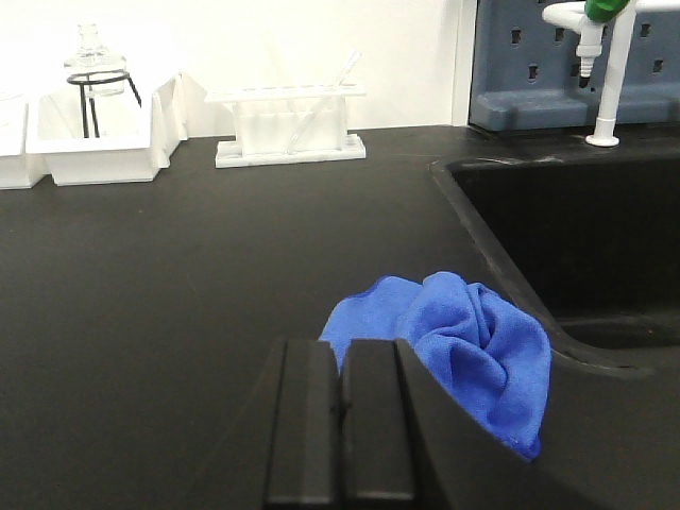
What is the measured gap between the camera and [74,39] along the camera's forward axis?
812mm

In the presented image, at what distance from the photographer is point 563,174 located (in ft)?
2.38

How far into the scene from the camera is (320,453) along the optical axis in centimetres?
7.8

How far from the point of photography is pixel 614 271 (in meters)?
0.79

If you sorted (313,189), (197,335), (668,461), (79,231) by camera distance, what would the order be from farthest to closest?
(313,189) > (79,231) > (197,335) > (668,461)

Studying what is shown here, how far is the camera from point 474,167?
72.1 centimetres

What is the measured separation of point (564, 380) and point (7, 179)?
69.4 centimetres

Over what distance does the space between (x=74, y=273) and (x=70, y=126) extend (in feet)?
0.97

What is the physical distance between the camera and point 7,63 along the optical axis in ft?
2.68

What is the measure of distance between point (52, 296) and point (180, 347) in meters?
0.15

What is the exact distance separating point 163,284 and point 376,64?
1.799ft

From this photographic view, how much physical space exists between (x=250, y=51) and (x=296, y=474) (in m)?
0.84

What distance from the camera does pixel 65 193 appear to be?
67.4 centimetres

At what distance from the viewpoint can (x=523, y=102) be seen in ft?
2.66

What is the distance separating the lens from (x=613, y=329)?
0.81m

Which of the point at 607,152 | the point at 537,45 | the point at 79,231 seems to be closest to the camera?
the point at 79,231

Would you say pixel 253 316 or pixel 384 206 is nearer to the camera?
pixel 253 316

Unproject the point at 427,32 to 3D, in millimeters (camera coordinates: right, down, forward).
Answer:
(139, -322, 839)

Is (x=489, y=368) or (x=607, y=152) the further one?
(x=607, y=152)

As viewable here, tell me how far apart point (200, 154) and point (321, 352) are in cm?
73.9

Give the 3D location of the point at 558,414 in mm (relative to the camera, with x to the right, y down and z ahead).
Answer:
(132, 109, 318)

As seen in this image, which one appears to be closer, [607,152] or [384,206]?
[384,206]

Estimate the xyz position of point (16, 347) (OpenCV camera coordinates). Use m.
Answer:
(-0.241, 0.085, 0.395)
